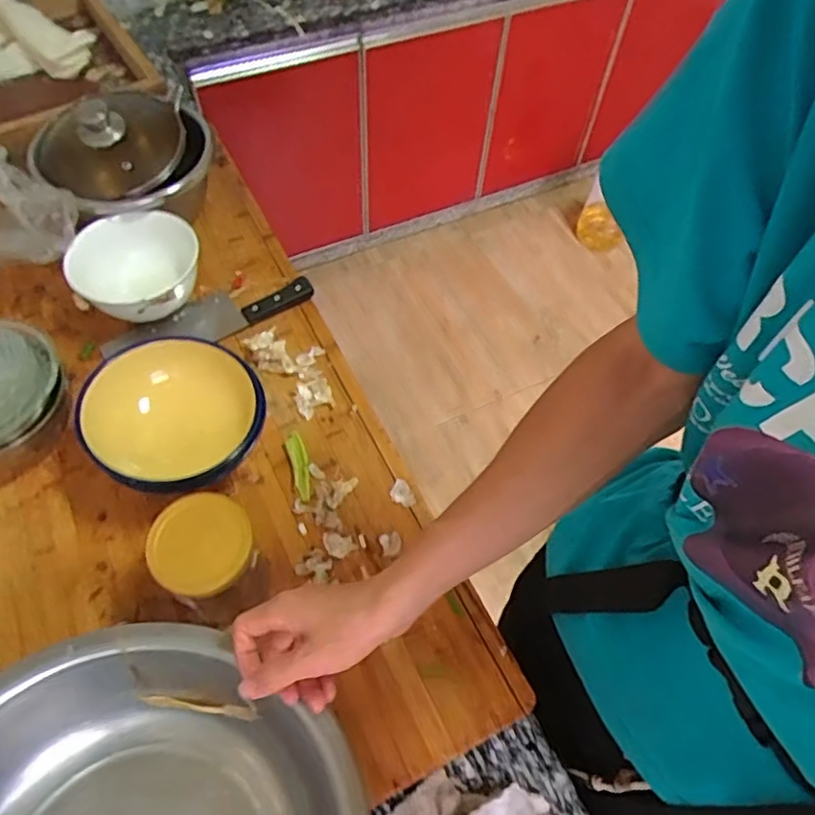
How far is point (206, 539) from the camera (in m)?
0.52
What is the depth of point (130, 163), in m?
0.79
